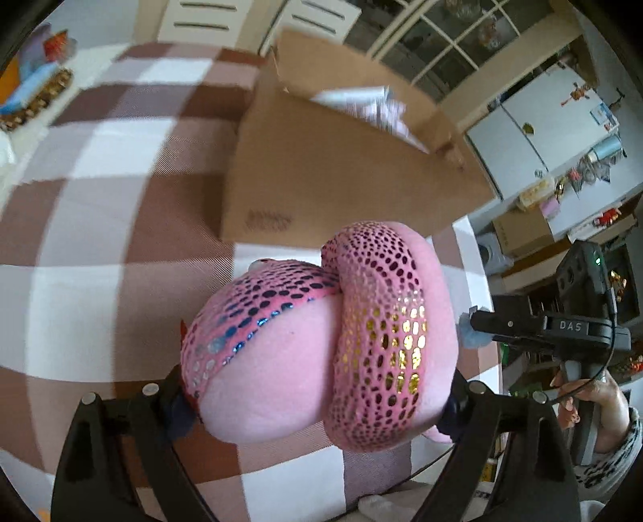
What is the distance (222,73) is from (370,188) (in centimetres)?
37.6

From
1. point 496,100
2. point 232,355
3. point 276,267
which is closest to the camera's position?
point 232,355

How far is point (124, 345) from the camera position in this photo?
6.10 inches

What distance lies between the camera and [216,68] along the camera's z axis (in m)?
0.312

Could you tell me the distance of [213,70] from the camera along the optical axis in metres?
0.306

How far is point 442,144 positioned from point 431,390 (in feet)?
0.955

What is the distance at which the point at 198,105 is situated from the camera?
26.9 centimetres

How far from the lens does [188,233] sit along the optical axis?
0.707 ft

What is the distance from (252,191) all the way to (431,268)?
0.140 m

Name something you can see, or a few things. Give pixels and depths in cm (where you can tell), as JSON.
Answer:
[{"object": "open cardboard box", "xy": [342, 173], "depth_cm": 16.4}, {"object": "pink plush snake", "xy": [322, 341], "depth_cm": 7.3}, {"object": "checked cloth", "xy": [101, 201]}, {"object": "patterned sleeve", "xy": [619, 458]}]

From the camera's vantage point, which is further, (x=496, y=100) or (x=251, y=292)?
(x=496, y=100)

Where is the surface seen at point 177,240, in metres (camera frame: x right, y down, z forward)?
(-0.130, -0.027, 0.208)

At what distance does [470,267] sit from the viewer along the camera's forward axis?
45.0cm

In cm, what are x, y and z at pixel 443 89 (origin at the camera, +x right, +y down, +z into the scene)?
(95.6, -133.2, 128.3)

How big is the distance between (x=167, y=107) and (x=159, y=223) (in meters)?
0.192

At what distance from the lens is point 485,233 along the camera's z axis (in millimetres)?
1469

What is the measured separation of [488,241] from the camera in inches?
55.99

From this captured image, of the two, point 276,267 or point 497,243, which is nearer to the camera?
point 276,267
